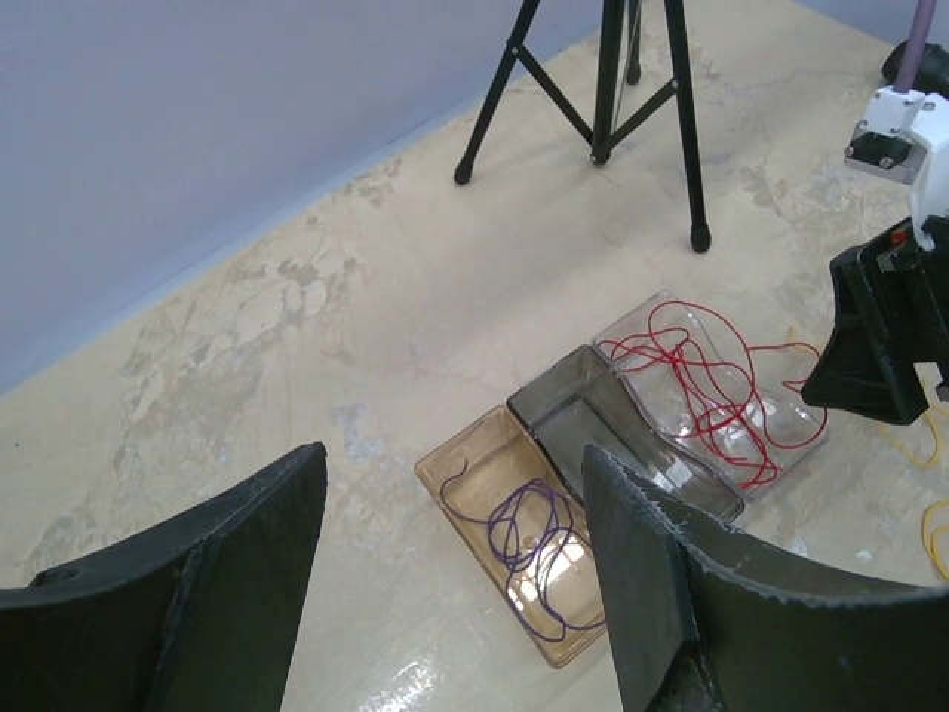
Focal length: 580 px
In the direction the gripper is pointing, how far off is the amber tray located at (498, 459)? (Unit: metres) The amber tray located at (498, 459): 0.174 m.
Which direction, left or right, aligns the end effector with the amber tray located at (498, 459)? It's right for the amber tray located at (498, 459).
